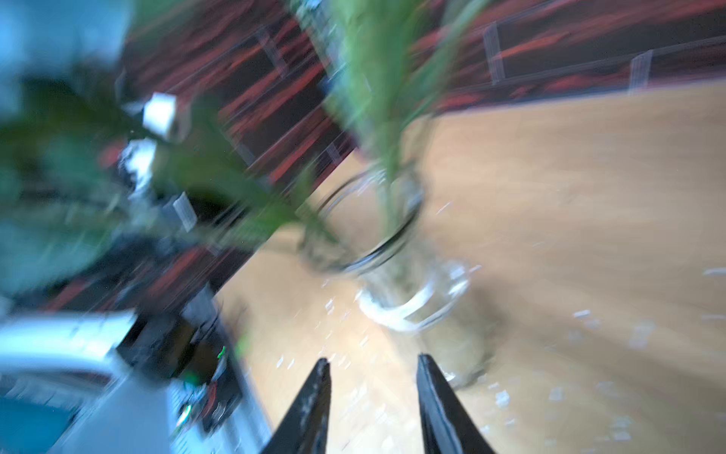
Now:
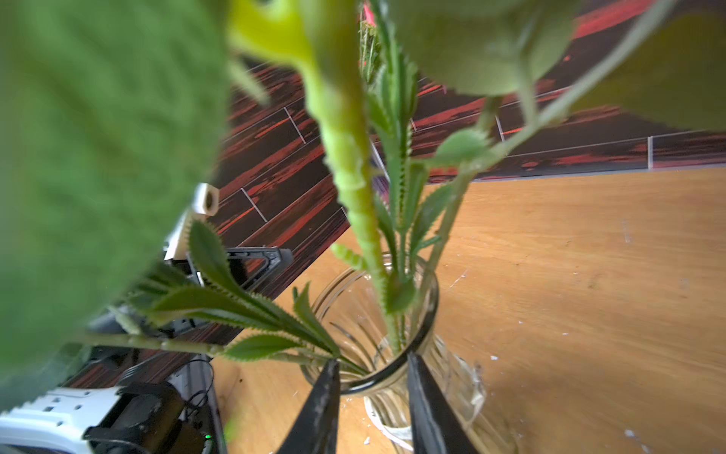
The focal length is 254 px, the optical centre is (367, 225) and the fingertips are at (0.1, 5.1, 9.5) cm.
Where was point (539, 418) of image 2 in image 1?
[509, 309]
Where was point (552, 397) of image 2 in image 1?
[521, 293]
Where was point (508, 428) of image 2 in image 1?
[483, 318]
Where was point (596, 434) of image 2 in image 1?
[556, 315]
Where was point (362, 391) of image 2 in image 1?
[359, 267]
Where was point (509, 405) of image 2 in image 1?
[484, 302]
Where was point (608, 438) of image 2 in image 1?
[565, 318]
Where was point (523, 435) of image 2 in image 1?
[495, 323]
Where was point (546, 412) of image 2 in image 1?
[516, 304]
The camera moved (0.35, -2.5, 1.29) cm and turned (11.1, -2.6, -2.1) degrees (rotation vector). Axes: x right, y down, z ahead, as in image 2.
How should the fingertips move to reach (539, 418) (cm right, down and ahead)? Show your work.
Match in image 1: (509, 309)
Lens distortion: small, but non-square pixels can throw off triangulation
Depth by eye ≈ 24.6 cm
Right of the camera ≈ 16.7 cm
Down from the camera ≈ 17.5 cm
From the fingertips = (right, down, depth) - fingertips = (16.7, 17.5, 24.6) - (0.1, 5.1, 9.5) = (16.6, 12.4, 15.1) cm
Between the fingers? no
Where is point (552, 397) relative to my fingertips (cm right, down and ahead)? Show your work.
Match in image 1: (521, 293)
Lens distortion: small, but non-square pixels can throw off triangulation
Depth by eye ≈ 25.4 cm
Right of the camera ≈ 18.5 cm
Down from the camera ≈ 16.1 cm
From the fingertips = (right, down, depth) - fingertips = (18.5, 16.1, 25.4) - (0.1, 5.1, 9.5) = (18.4, 11.0, 15.9) cm
Between the fingers? no
